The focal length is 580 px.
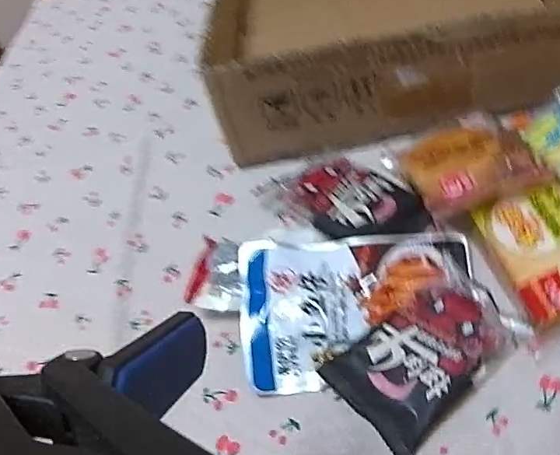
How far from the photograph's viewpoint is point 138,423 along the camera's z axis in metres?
0.079

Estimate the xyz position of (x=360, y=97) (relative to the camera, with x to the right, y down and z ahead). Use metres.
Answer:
(0.046, -0.075, 0.327)

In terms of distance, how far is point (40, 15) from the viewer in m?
0.597

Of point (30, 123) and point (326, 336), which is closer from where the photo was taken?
point (326, 336)

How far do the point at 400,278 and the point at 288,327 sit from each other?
0.059 meters

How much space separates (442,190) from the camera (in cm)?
28.0

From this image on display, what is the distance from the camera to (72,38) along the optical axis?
541mm

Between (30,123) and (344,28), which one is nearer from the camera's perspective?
(344,28)

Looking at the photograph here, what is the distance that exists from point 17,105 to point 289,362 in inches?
14.50

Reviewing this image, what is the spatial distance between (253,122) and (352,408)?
0.173 meters

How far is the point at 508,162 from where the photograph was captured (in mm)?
280

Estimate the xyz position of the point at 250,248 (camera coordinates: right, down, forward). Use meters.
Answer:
(-0.015, 0.011, 0.293)

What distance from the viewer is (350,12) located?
0.440m

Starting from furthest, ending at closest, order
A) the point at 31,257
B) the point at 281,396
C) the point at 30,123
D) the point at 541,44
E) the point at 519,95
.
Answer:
the point at 30,123 > the point at 31,257 > the point at 519,95 > the point at 541,44 > the point at 281,396

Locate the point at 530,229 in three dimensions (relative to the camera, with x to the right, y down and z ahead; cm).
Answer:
(12.3, 0.2, 26.7)

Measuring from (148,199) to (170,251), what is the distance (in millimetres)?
49

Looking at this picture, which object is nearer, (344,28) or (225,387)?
(225,387)

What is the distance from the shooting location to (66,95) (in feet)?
1.553

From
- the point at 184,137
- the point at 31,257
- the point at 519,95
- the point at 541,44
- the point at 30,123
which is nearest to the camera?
the point at 541,44

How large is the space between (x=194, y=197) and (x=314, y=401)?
156 millimetres

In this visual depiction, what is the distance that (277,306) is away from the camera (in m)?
0.277

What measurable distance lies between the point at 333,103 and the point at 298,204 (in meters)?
0.064

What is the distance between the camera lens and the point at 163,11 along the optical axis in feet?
1.736
